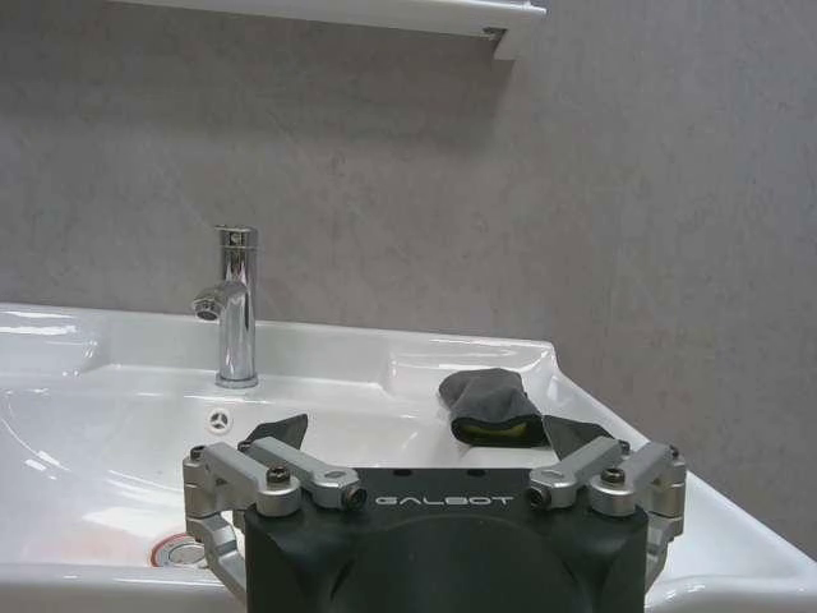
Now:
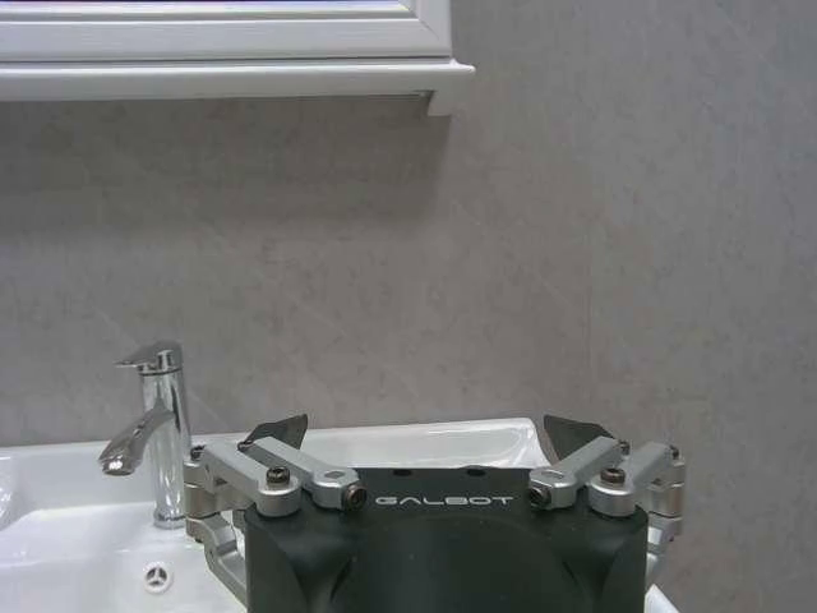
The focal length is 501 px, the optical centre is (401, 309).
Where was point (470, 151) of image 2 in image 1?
[527, 95]
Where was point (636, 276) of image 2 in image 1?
[662, 227]
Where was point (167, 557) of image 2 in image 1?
[229, 406]
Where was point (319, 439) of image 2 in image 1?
[361, 336]
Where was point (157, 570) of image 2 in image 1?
[220, 415]
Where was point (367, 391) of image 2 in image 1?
[408, 300]
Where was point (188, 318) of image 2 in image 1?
[260, 215]
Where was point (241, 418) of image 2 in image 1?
[295, 310]
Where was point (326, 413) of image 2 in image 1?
[369, 314]
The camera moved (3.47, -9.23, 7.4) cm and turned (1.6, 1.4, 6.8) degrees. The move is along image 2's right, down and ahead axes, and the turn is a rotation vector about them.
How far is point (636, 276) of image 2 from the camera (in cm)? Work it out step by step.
Match in image 1: (662, 227)
Lens distortion: small
Without the rotation = (662, 227) rotated by (-1.6, -1.4, -6.8) degrees = (635, 213)
Disparity in y = 213 - 276 = -63 px
Pixels from centre = 213 - 309 = -96 px
Depth = (focal length * move down - pixels from centre * move ahead) / disparity = (501 * (-9.23) - (-96) * 7.4) / (-63) = (-4624.23 - (-710.4)) / (-63) = -3913.83 / (-63) = 62.1 cm
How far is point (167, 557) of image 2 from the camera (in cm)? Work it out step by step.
Match in image 1: (229, 406)
Lens distortion: small
Without the rotation = (229, 406) rotated by (-1.6, -1.4, -6.8) degrees = (228, 442)
Disparity in y = 442 - 557 = -115 px
Pixels from centre = 442 - 309 = 133 px
Depth = (focal length * move down - pixels from centre * move ahead) / disparity = (501 * (-9.23) - 133 * 7.4) / (-115) = (-4624.23 - 984.2) / (-115) = -5608.43 / (-115) = 48.8 cm
